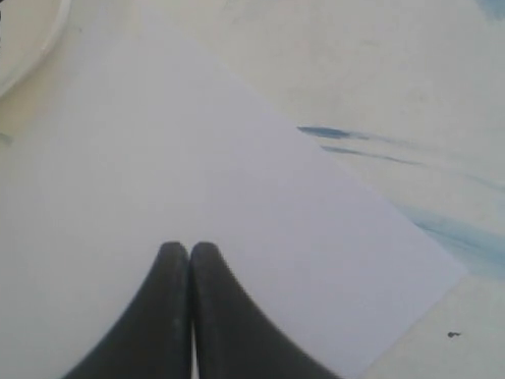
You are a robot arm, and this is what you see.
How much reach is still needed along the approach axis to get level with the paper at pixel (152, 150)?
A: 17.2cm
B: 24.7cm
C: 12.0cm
C
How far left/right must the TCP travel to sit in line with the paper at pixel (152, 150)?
Left by 1.3cm.
